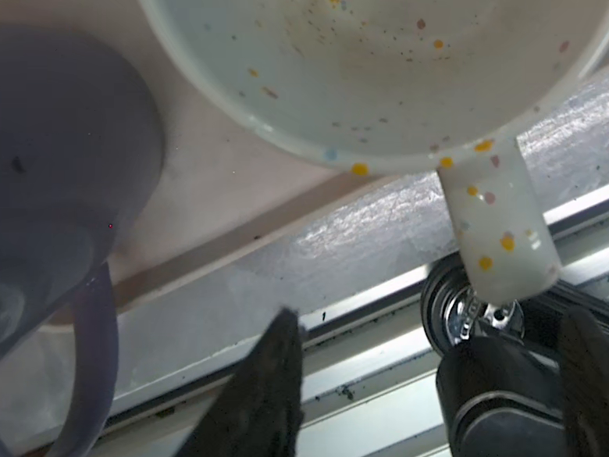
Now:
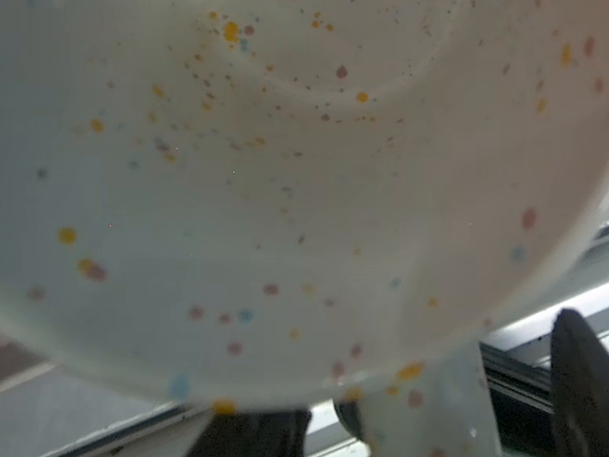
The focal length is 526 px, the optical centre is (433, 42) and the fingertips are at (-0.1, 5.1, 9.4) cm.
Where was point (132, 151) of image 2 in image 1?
[280, 45]
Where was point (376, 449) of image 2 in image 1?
[462, 234]
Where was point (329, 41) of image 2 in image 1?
out of view
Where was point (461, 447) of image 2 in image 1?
[524, 232]
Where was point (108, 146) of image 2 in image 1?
[266, 37]
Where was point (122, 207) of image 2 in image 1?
[281, 70]
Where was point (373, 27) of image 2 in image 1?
out of view
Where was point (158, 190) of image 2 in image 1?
[299, 70]
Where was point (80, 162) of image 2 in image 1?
[252, 39]
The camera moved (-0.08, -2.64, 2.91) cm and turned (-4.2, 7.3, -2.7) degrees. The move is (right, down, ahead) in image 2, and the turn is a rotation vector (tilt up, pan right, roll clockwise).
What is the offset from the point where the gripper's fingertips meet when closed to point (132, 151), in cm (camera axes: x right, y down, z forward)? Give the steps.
Same point in image 1: (280, 45)
Lens distortion: small
Corrected for the turn = (280, 45) rotated by (4.2, -7.3, 2.7) degrees = (204, -4)
Disparity in y = -4 - 151 = -155 px
Pixels from centre = -4 - 42 = -46 px
Depth = (focal length * move down - pixels from centre * move ahead) / disparity = (526 * (-2.64) - (-46) * 2.91) / (-155) = (-1388.64 - (-133.86)) / (-155) = -1254.78 / (-155) = 8.1 cm
Right of the camera = (x - centre x) * depth / focal length = (132 - 433) * 8.1 / 526 = -4.6 cm
Down from the camera = (y - centre y) * depth / focal length = (151 - 42) * 8.1 / 526 = 1.7 cm
Offset = (right, down, depth) - fingertips = (-4.6, 1.7, 8.1) - (-0.1, 5.1, 9.4) = (-4.5, -3.4, -1.3) cm
Between the fingers? no
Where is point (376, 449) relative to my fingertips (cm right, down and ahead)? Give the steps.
Same point in image 1: (462, 234)
Lens distortion: small
Corrected for the turn = (462, 234) rotated by (4.2, -7.3, 2.7) degrees = (387, 191)
Disparity in y = 191 - 449 = -258 px
Pixels from centre = 191 - 42 = 149 px
Depth = (focal length * move down - pixels from centre * move ahead) / disparity = (526 * (-2.64) - 149 * 2.91) / (-258) = (-1388.64 - 433.59) / (-258) = -1822.23 / (-258) = 7.1 cm
Right of the camera ≈ -0.7 cm
Down from the camera ≈ 5.1 cm
Offset = (right, down, depth) - fingertips = (-0.7, 5.1, 7.1) - (-0.1, 5.1, 9.4) = (-0.6, 0.0, -2.3) cm
Between the fingers? maybe
